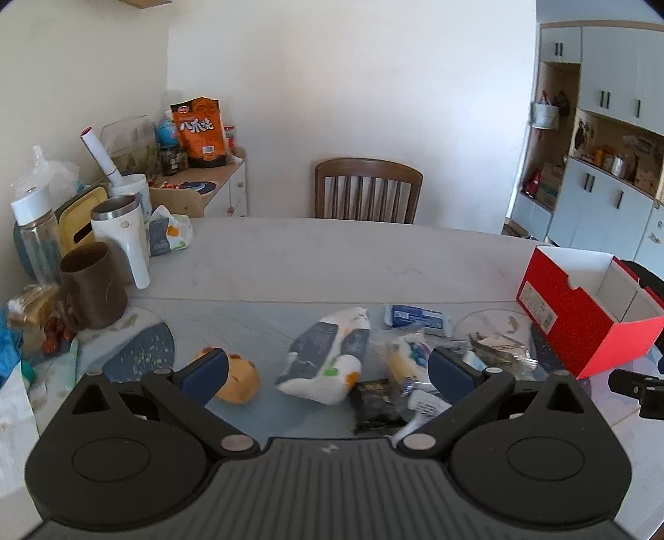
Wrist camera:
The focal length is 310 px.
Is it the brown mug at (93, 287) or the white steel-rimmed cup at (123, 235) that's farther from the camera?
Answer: the white steel-rimmed cup
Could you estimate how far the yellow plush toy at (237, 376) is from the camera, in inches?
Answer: 10.8 in
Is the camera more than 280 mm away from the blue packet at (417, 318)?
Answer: yes
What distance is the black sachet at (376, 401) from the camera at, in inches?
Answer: 11.0 in
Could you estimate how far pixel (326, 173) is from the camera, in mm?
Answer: 1209 mm
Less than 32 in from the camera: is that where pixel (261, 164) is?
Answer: no
